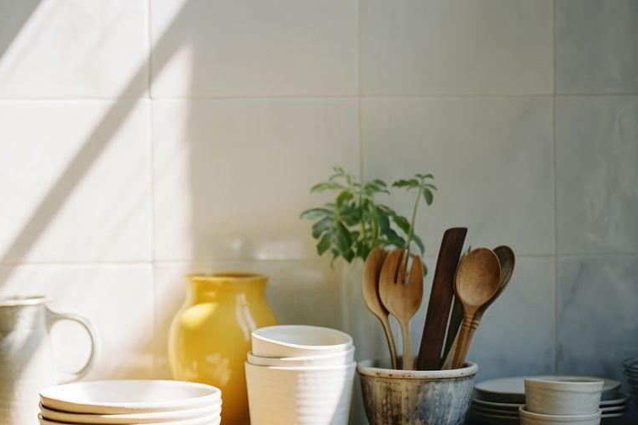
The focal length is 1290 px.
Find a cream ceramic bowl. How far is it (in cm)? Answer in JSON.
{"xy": [128, 396], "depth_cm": 133.3}
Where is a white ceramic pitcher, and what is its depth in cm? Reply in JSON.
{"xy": [23, 363], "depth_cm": 136.0}
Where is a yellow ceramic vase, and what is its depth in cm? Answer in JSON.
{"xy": [219, 339], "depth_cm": 136.8}
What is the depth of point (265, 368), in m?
1.299
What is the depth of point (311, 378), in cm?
129.0
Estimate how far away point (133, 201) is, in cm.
147.1
